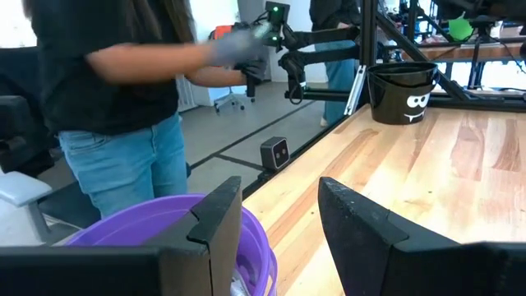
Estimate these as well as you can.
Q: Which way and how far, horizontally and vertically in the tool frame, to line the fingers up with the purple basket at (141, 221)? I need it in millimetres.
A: Move 109 millimetres to the left and 77 millimetres down.
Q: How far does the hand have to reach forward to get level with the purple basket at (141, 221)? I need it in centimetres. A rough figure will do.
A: Around 9 centimetres to go.
